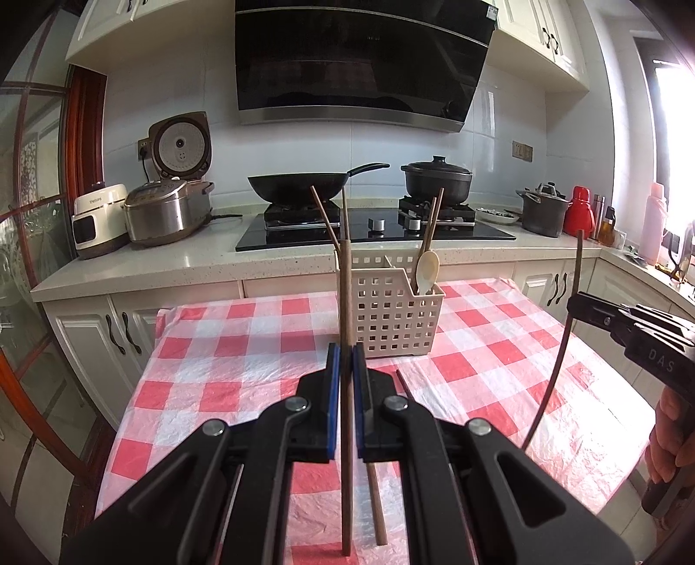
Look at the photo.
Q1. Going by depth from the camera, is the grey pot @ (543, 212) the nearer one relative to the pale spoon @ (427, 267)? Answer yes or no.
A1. No.

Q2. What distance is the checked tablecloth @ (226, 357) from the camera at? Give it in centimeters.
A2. Approx. 39.0 centimeters.

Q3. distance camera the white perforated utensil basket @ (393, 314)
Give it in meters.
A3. Approx. 0.359 meters.

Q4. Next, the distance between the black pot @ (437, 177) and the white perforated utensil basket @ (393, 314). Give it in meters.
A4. Approx. 0.576 meters.

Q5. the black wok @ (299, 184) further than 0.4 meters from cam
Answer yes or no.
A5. Yes.

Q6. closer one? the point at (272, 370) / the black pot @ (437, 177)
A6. The point at (272, 370).

